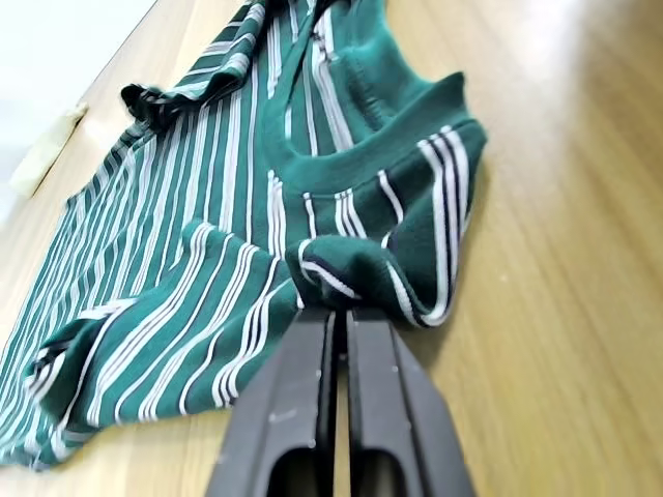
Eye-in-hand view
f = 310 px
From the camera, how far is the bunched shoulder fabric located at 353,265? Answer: 88 mm
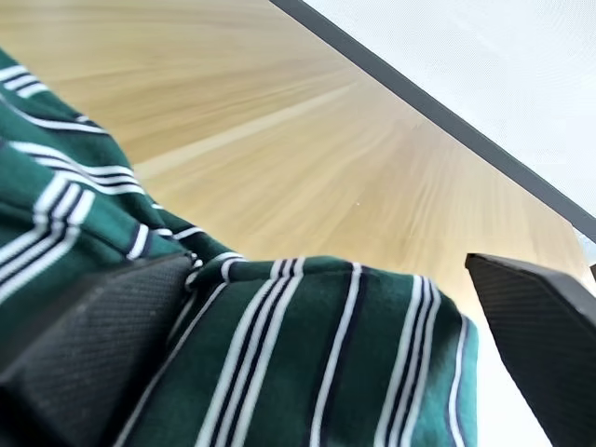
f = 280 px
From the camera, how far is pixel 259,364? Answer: 69 mm
